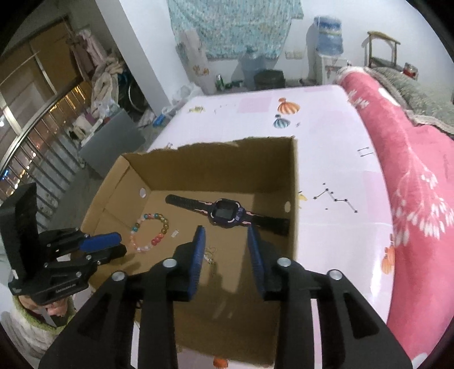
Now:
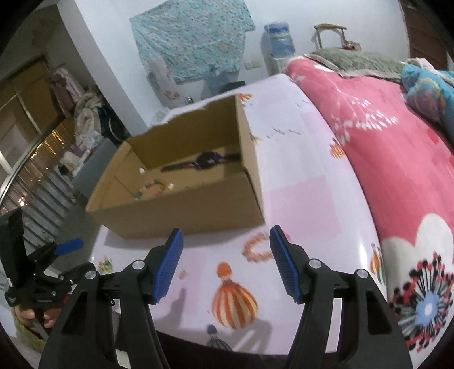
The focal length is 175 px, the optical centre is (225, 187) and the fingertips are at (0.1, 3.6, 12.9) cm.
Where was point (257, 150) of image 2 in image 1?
[299, 218]
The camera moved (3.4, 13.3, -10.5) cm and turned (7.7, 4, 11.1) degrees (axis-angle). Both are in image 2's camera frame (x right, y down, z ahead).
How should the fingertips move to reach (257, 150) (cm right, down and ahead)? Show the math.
Match in image 1: (299, 218)
Lens distortion: small
Without the rotation = (299, 218) rotated by (-7.7, -4, -11.1) degrees = (294, 228)
Parallax in y = 228 − 150 = 78 px
Pixels from centre = 228 − 187 = 41 px
Depth = (focal length × move down − pixels from centre × move ahead) ÷ parallax = (175 × 13.3 − 41 × (-10.5)) ÷ 78 = (2327.5 − (-430.5)) ÷ 78 = 2758 ÷ 78 = 35.4 cm
Right of the camera ≈ 6.8 cm
Down from the camera ≈ -7.8 cm
Offset = (right, down, depth) − fingertips = (6.8, -7.8, 35.4) − (0.1, 3.6, 12.9) = (6.7, -11.4, 22.5) cm
Would closing now pinch that exact spot? no
